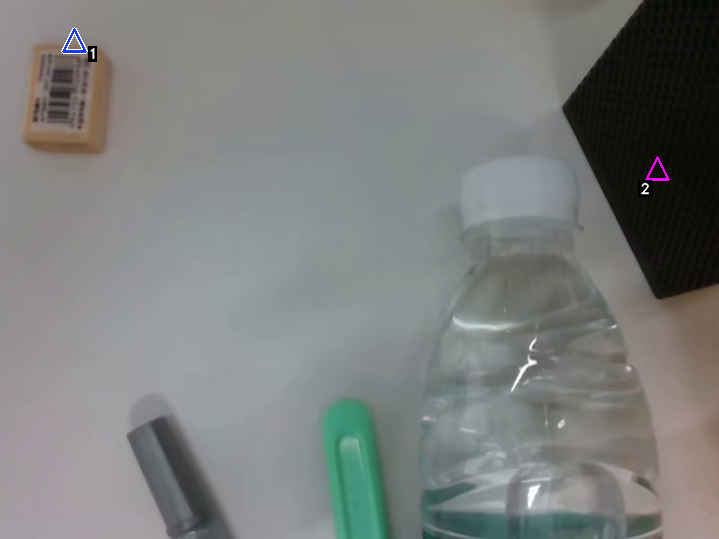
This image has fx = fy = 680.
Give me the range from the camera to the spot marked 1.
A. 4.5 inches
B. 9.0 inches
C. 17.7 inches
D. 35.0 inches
B
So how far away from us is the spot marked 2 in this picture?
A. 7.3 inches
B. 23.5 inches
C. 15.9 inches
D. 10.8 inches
A
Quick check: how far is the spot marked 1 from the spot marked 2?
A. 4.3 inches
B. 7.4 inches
B
